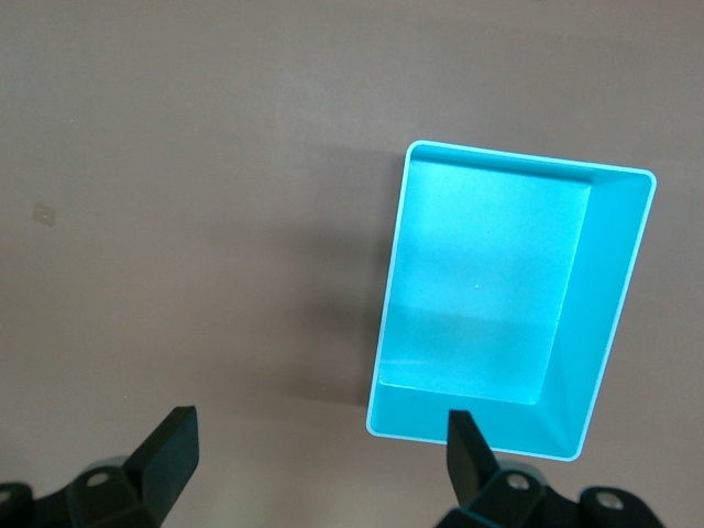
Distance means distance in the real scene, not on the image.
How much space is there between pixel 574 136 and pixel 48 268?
67.6 centimetres

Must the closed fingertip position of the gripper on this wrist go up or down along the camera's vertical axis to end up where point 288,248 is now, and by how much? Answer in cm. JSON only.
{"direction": "up", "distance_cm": 8.2}

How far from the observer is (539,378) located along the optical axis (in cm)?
56.1

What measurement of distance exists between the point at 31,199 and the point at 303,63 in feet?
1.251

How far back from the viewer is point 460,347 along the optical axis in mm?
555

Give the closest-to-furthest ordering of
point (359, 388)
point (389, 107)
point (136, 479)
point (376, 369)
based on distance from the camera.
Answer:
point (136, 479) < point (376, 369) < point (389, 107) < point (359, 388)

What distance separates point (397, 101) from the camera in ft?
1.613

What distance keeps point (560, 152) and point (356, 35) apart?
0.271 meters

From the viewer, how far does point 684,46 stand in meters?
0.469

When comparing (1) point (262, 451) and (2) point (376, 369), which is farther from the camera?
(1) point (262, 451)

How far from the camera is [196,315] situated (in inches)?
21.90

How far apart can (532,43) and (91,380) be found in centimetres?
70.3

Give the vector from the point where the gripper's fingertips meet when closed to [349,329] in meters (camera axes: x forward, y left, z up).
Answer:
(0.389, -0.004, -0.023)

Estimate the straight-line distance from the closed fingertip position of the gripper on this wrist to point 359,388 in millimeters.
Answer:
421

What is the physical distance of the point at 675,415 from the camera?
56.4 cm

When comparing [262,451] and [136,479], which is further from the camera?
[262,451]

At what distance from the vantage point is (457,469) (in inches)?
5.23

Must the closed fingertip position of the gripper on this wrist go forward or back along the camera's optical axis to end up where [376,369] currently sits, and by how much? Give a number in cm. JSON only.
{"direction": "forward", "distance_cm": 29.7}

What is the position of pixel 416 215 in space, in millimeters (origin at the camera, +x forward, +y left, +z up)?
(521, -75, 62)

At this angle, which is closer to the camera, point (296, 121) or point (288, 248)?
point (296, 121)

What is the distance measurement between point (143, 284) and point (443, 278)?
1.268 feet

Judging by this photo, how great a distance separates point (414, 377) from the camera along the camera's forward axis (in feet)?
1.864

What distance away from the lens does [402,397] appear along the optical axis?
0.551 m

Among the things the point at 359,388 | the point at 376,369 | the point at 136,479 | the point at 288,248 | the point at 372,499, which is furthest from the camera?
the point at 372,499

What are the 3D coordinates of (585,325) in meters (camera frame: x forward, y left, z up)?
(0.488, -0.267, -0.069)

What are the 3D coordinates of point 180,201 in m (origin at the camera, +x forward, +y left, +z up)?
(0.525, 0.215, 0.079)

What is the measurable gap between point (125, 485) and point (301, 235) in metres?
0.432
